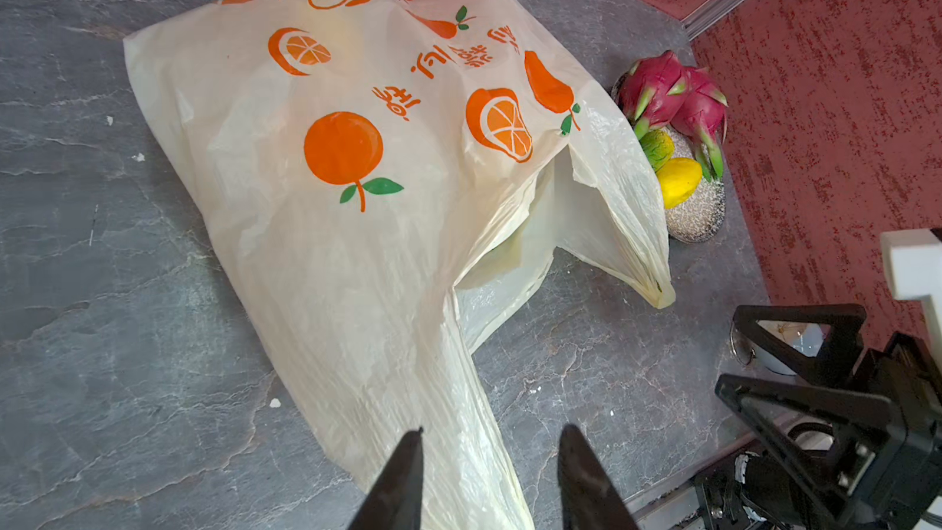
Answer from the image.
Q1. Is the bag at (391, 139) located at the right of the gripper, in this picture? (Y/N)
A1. N

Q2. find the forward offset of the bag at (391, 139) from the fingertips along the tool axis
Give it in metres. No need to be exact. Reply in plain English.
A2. The fingertips would draw level with the bag at (391, 139) after a forward move of 0.16 metres.

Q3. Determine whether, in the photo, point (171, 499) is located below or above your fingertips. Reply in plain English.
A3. Point (171, 499) appears below the fingertips in the photo.

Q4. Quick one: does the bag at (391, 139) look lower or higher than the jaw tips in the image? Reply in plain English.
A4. The bag at (391, 139) is higher in the image.

